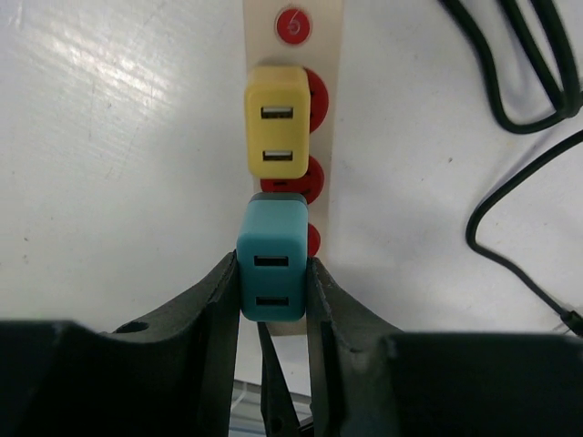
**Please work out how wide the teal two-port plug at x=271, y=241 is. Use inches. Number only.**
1.0

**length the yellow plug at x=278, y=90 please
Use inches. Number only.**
1.8

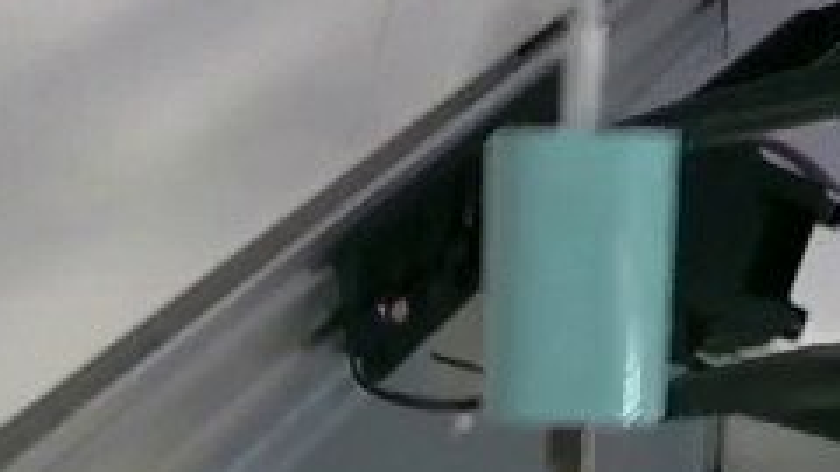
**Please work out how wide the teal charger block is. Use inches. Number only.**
1.1

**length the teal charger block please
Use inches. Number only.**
1.6

